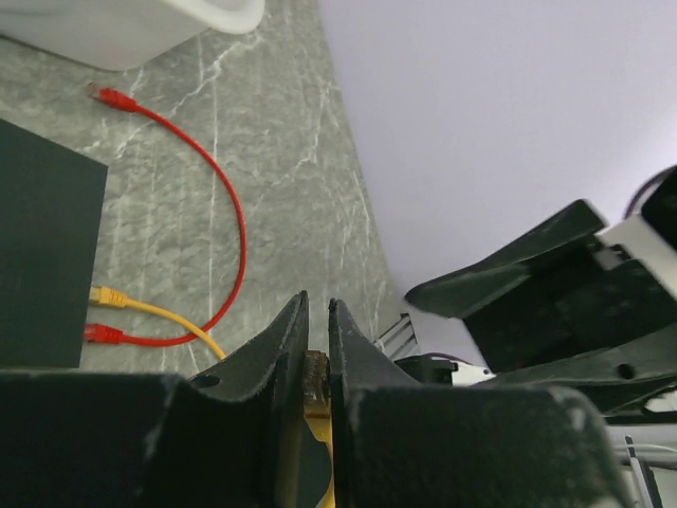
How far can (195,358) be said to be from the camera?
39.3cm

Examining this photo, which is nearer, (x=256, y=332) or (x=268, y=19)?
(x=256, y=332)

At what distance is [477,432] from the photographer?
3.0 cm

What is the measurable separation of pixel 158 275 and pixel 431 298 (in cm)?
26.7

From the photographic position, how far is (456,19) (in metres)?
0.744

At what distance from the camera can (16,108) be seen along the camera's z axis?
0.304 m

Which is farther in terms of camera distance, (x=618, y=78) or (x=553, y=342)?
(x=618, y=78)

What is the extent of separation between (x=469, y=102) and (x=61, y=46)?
0.638m

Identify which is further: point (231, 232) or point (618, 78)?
point (618, 78)

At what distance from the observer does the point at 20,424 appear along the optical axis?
0.031 m

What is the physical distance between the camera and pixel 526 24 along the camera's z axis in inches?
27.34

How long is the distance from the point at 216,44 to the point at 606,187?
2.073ft

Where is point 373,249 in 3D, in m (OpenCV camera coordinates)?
(0.071, -0.015, 0.803)

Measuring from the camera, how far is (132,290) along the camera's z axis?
353 mm

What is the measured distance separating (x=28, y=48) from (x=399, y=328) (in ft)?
2.266

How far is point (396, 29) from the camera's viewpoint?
31.39 inches

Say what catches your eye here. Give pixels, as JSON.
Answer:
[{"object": "thin red cable", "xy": [242, 228]}]

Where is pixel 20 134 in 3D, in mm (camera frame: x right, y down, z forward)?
(-216, -83, 280)
